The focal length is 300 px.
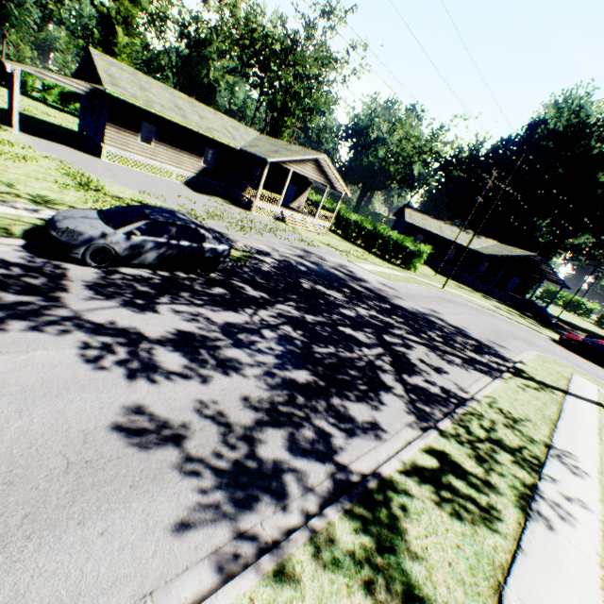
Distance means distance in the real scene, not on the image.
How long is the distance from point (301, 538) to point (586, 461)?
943cm

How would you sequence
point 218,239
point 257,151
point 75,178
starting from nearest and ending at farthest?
point 218,239
point 75,178
point 257,151

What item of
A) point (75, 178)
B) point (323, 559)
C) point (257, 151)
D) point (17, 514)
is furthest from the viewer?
point (257, 151)

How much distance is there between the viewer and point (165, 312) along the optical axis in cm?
736

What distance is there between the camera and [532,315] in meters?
34.3

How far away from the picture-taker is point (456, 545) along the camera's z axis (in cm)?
455

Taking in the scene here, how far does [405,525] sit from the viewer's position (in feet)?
14.8

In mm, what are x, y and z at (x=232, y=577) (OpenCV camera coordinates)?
(-757, 3003, 3297)

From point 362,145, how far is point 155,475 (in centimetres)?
8239

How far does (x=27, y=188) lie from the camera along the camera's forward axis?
37.1ft

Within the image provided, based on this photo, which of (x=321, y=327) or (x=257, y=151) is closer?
(x=321, y=327)

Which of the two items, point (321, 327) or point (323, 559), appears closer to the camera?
point (323, 559)

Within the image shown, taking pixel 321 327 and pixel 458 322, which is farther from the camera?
pixel 458 322

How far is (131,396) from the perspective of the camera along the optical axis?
4844 mm

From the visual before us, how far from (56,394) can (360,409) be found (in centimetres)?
559

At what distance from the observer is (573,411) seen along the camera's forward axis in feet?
38.4

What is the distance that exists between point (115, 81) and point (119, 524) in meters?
26.7

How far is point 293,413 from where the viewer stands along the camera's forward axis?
233 inches

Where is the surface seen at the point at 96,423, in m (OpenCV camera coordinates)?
(-2.88, 1.70, 4.24)

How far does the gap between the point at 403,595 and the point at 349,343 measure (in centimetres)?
655

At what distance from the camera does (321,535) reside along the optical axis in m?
3.93

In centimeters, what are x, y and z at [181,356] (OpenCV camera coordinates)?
(-246, 111, 616)

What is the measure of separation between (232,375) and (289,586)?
3582mm
